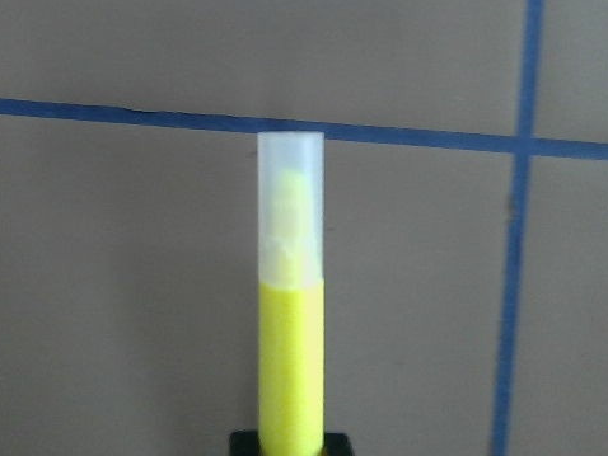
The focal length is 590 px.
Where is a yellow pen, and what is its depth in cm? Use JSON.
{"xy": [302, 278], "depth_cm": 16.3}
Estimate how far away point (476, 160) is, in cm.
34.7
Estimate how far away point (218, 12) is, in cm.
35.7
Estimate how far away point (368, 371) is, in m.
0.357
